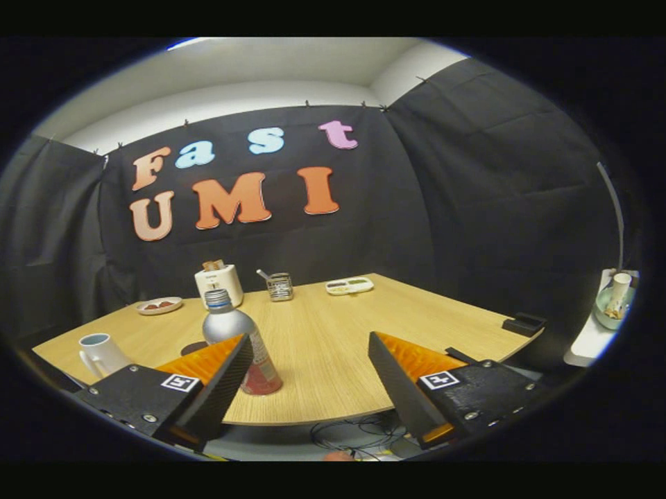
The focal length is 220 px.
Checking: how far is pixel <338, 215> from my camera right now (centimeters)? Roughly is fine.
106
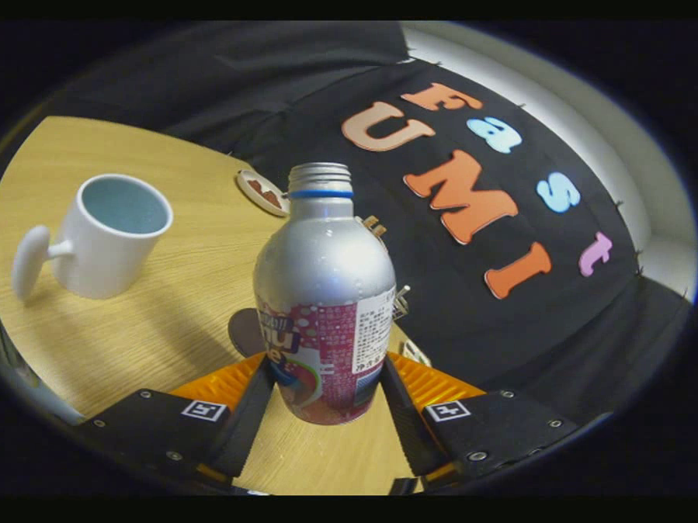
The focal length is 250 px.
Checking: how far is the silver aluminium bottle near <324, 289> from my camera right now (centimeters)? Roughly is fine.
9
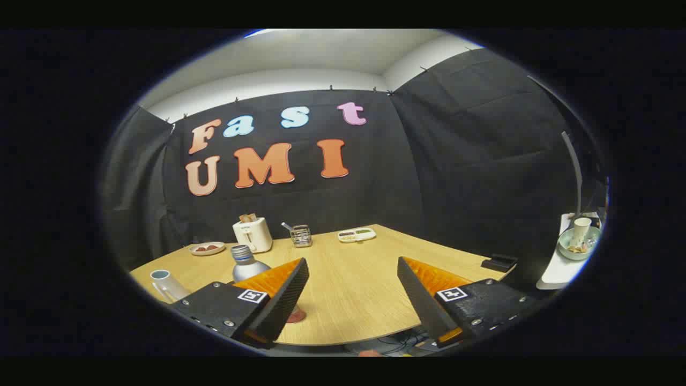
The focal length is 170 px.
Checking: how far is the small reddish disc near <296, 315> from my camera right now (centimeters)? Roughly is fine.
22
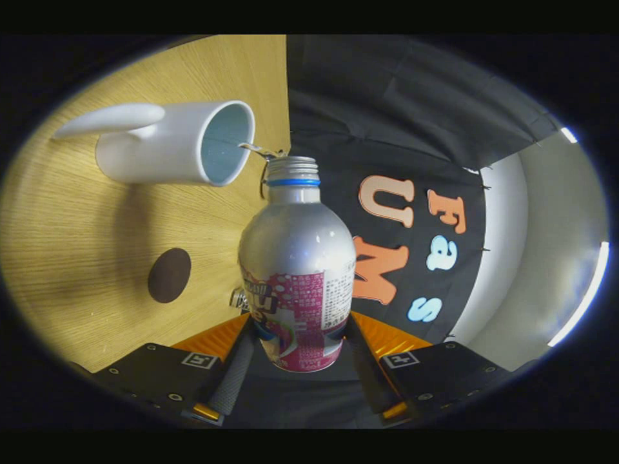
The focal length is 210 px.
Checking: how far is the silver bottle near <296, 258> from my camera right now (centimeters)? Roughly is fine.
9
